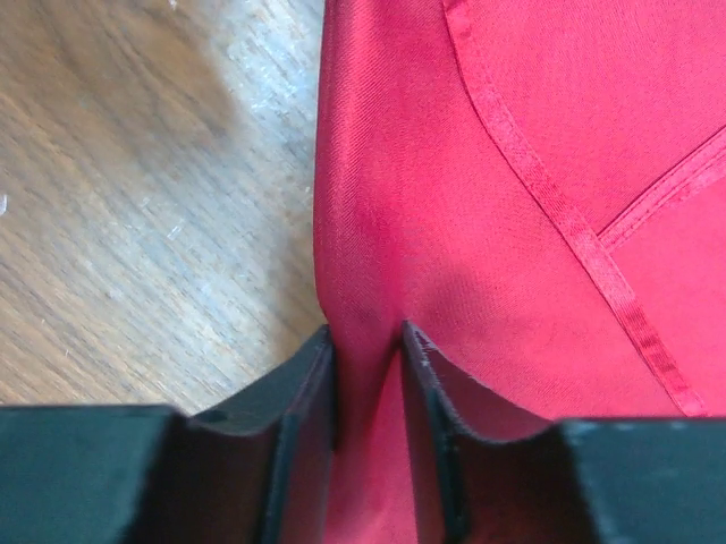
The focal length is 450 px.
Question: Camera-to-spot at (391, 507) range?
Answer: 160 millimeters.

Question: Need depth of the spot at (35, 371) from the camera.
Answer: 145 millimeters.

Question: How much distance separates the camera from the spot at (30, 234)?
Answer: 136 millimeters.

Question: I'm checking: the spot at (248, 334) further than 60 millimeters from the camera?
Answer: Yes.

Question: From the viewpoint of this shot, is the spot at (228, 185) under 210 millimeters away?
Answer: Yes.

